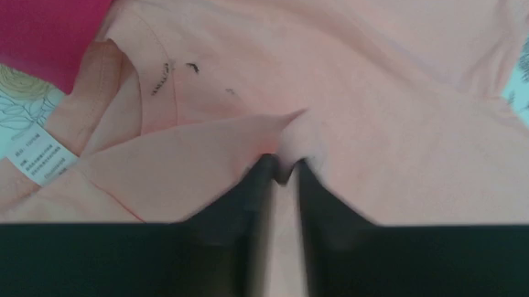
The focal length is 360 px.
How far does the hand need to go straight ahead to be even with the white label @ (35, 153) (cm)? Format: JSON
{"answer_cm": 3.7}
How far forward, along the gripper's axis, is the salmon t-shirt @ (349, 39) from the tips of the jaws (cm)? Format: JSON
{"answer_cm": 13.0}
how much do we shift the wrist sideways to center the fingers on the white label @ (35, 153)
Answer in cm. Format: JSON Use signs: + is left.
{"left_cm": 14.7}
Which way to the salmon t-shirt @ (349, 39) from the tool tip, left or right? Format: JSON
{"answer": "right"}
